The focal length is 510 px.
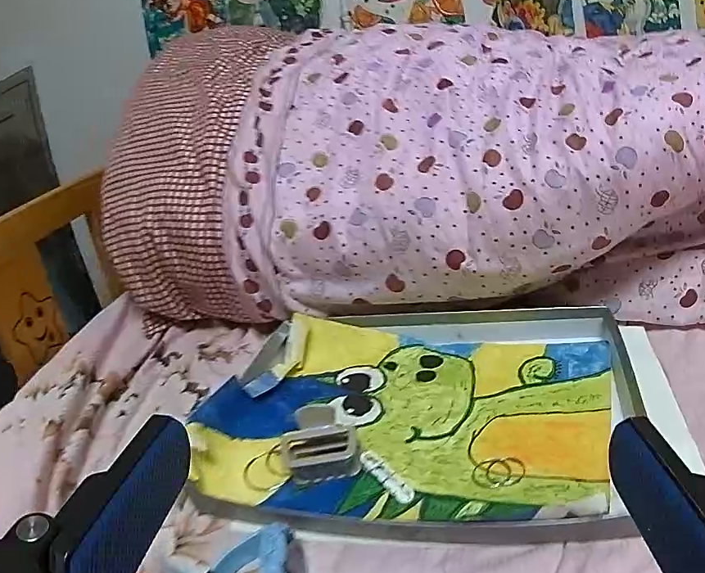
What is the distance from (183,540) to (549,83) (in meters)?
0.545

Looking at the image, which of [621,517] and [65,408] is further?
[65,408]

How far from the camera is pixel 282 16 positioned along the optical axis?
3.528ft

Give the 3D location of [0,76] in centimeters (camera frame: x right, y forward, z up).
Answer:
(-119.4, 126.8, 67.9)

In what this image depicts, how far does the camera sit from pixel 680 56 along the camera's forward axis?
40.8cm

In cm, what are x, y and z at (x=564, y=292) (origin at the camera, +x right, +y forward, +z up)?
(22.8, 51.0, -0.7)

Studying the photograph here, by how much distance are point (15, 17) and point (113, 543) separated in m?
1.763

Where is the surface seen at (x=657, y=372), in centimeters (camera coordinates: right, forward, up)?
(27.8, 39.6, -8.1)

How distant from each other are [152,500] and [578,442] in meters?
0.347

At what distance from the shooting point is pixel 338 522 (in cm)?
31.2

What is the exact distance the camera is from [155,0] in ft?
3.605

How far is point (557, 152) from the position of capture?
0.408m

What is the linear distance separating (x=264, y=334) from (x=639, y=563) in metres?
0.468

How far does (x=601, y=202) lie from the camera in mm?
392

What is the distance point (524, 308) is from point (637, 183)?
167 millimetres

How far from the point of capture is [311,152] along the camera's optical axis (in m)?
0.540

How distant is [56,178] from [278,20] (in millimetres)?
879

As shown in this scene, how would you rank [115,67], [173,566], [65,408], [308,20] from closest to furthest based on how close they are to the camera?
[173,566] → [65,408] → [308,20] → [115,67]

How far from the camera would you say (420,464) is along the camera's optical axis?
378 mm

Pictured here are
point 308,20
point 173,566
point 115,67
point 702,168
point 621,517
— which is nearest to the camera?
point 621,517

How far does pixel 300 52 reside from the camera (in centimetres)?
62.6

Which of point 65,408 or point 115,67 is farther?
point 115,67
